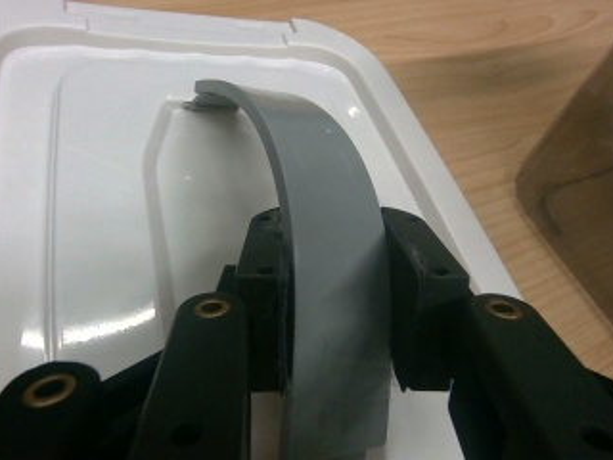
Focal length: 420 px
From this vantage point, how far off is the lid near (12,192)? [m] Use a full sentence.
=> From where the picture was taken, the lid near (12,192) is about 0.14 m away.
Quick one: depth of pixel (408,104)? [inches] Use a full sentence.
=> Relative to the camera, pixel (408,104) sits at a depth of 9 in.
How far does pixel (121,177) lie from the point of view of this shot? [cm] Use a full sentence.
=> The distance from the camera to pixel (121,177) is 15 cm.
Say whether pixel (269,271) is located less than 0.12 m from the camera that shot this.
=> Yes
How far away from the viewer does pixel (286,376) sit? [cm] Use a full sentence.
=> Measured from the camera, pixel (286,376) is 8 cm away.
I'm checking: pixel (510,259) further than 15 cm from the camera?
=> Yes
